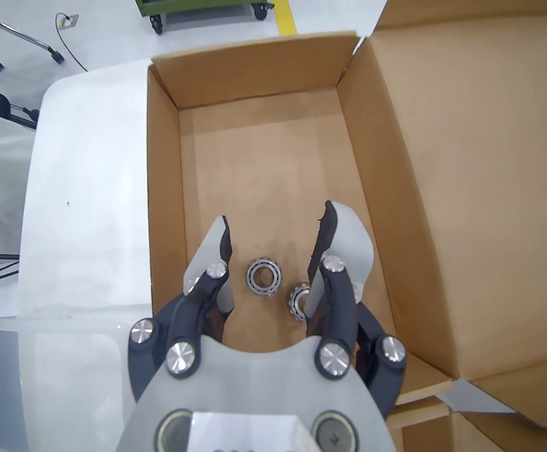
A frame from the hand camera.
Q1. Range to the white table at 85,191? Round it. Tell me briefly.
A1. 24 centimeters or so.

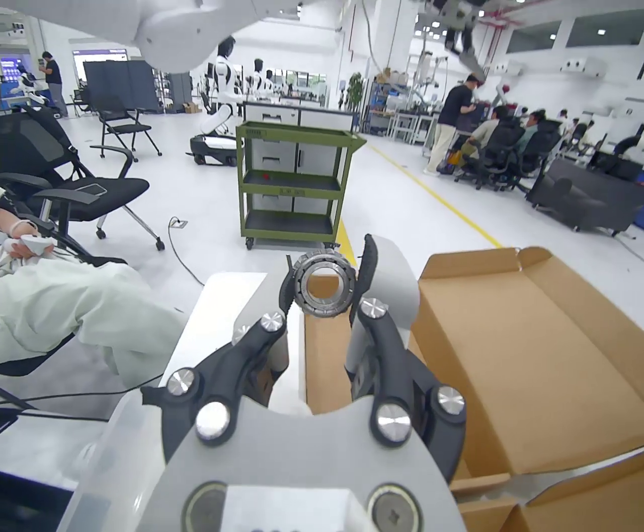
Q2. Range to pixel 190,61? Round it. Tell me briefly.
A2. 33 centimeters or so.

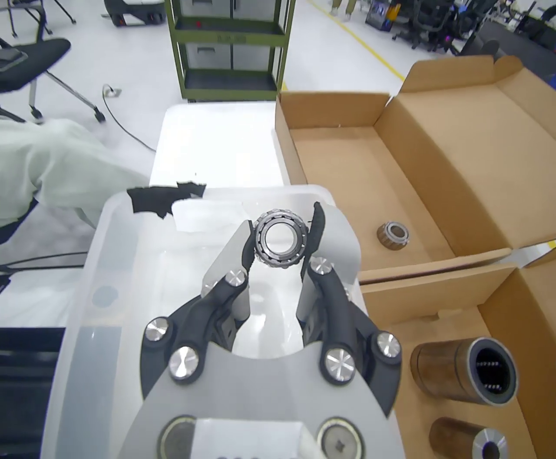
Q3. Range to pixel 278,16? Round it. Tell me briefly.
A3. 115 centimeters or so.

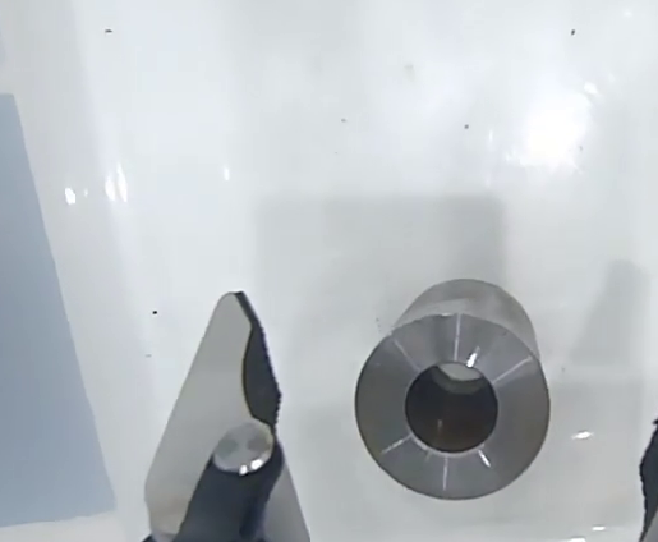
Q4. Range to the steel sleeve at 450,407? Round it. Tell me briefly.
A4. 11 centimeters or so.

